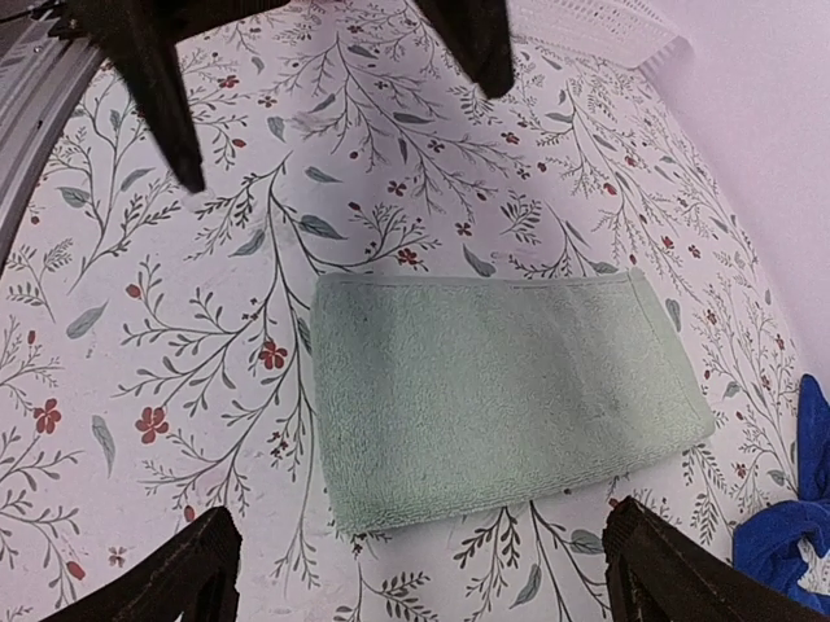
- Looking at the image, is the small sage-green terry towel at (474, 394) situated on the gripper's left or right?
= right
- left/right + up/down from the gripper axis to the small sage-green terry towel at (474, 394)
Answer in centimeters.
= 3.1 right / 6.0 down
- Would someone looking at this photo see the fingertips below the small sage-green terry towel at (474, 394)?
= yes
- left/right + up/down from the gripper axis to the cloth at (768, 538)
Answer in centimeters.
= 24.2 right / 14.6 down
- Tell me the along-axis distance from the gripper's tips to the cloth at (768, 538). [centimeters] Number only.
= 5.8
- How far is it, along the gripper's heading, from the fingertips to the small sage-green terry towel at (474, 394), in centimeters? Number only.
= 13.7
